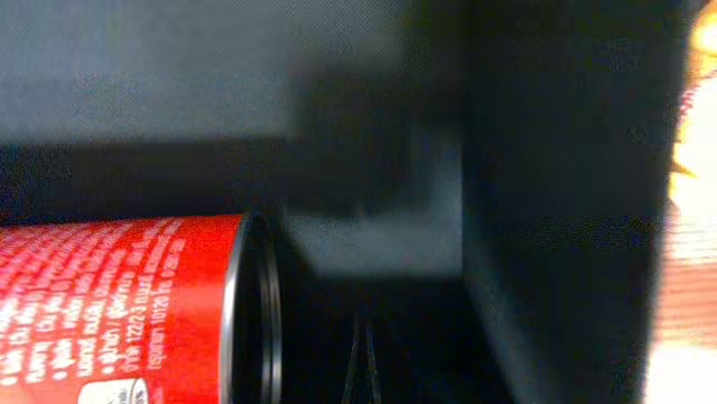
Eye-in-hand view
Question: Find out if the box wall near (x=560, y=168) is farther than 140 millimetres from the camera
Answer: nope

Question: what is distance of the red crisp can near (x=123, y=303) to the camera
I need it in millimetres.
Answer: 71 millimetres

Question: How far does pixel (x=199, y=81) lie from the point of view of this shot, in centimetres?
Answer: 11.1 centimetres

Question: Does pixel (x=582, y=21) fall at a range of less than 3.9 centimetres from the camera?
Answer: nope

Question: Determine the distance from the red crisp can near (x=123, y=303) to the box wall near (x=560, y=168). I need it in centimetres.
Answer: 9.2 centimetres

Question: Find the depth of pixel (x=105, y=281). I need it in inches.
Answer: 2.9 inches

